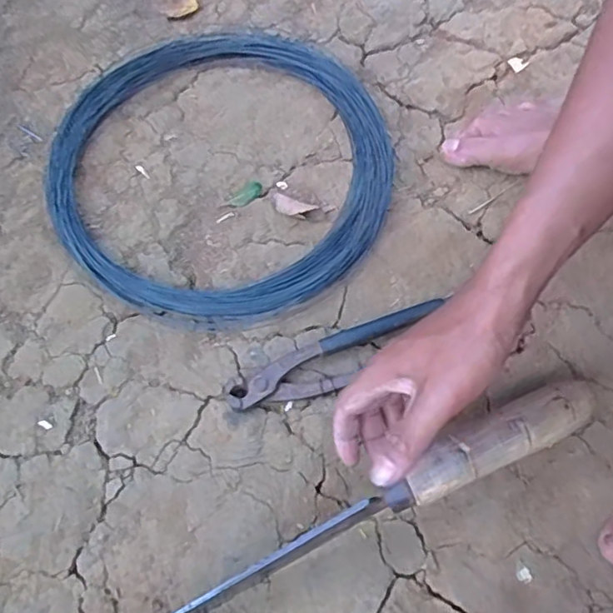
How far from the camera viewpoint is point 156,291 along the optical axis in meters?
0.527

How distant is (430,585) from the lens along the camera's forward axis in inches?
17.09

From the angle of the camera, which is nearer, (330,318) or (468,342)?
(468,342)

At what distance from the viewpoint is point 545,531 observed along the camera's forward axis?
1.454 feet

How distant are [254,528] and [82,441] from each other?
0.515 feet

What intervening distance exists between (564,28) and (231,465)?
559mm

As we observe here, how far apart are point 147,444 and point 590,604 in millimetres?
344

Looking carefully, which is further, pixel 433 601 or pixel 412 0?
pixel 412 0

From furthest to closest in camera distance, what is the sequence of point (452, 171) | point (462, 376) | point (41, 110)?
point (41, 110) → point (452, 171) → point (462, 376)

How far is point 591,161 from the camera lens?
1.006 ft

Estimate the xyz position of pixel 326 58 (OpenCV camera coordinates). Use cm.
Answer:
(2.0, -25.7, 62.2)

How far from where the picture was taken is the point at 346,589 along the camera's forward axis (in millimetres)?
434

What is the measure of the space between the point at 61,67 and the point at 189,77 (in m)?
0.141

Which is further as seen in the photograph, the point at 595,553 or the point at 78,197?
the point at 78,197

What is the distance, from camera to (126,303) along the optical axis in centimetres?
52.8

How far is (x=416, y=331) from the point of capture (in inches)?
14.20

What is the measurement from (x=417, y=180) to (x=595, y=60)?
10.64 inches

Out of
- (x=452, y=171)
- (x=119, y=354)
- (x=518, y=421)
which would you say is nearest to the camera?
(x=518, y=421)

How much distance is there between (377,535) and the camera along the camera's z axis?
448 mm

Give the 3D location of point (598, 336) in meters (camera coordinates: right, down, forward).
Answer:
(0.242, 0.025, 0.499)

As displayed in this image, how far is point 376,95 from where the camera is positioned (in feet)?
2.027

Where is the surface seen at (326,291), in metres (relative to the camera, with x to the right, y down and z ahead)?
(0.018, -0.014, 0.527)

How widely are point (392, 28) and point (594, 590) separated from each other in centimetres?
56.3
